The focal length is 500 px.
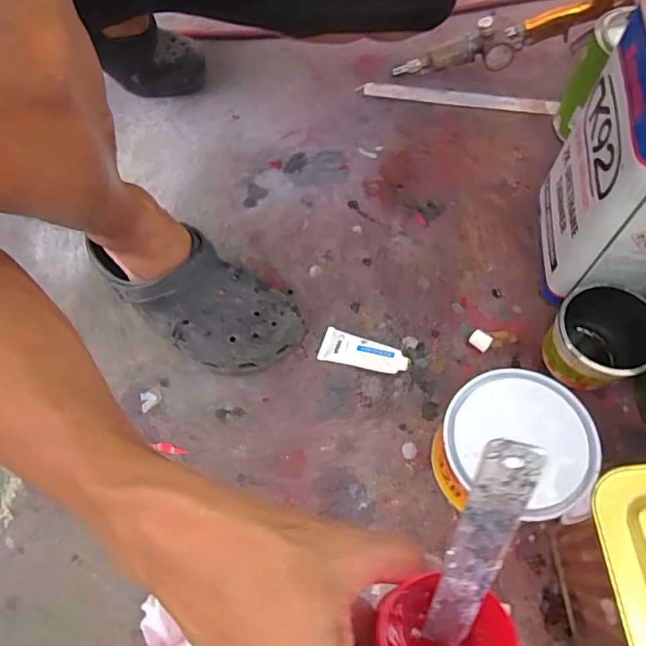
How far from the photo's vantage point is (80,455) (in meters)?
0.226

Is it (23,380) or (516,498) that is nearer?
(516,498)

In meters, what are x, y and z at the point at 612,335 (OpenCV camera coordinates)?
(0.306, 0.013, 0.531)

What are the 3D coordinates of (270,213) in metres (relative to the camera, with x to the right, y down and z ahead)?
(-0.067, -0.139, 0.642)

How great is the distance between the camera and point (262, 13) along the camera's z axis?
541 mm

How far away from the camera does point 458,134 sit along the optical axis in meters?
0.709

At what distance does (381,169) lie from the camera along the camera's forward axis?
677mm

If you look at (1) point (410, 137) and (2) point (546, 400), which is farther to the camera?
(1) point (410, 137)

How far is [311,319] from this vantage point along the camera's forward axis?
1.874 ft

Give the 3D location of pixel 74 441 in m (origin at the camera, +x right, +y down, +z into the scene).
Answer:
(-0.113, 0.054, 0.230)

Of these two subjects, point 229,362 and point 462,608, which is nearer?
point 462,608

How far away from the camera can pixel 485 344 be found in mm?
541

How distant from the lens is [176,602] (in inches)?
8.45

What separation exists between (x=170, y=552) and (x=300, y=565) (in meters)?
0.055

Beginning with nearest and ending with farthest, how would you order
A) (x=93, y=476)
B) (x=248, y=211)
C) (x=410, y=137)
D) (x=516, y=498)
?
(x=516, y=498), (x=93, y=476), (x=248, y=211), (x=410, y=137)

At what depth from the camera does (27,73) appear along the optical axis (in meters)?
0.184

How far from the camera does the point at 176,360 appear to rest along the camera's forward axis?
0.543 metres

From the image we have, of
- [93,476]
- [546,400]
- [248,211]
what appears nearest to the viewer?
[93,476]

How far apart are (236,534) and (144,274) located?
357 millimetres

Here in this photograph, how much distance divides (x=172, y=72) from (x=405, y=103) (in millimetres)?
342

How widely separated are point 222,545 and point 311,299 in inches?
15.34

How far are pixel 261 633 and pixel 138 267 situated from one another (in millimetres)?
396

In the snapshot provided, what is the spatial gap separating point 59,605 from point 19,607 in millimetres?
35
